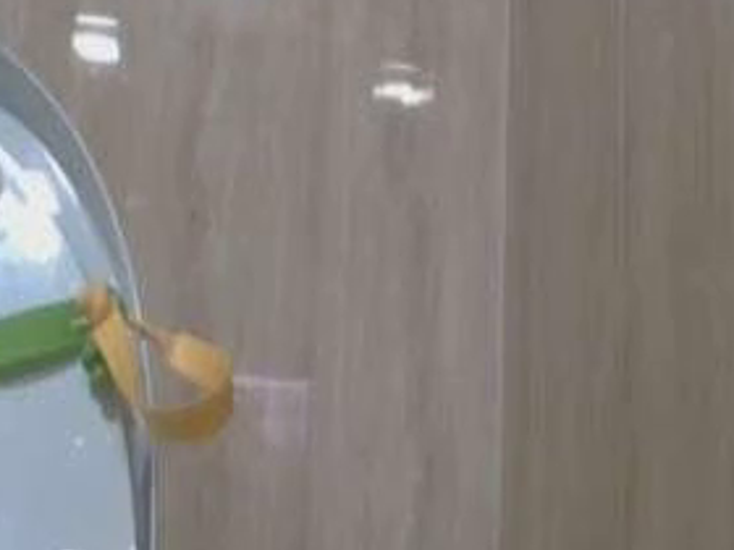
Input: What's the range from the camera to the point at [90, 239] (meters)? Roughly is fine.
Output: 0.49 meters
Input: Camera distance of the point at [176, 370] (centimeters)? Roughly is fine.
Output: 46 centimeters
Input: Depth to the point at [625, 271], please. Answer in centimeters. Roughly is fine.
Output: 60 centimeters
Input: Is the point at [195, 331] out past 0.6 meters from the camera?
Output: yes
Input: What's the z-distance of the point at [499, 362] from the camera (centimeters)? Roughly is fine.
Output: 86 centimeters
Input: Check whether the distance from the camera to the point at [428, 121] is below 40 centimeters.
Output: no
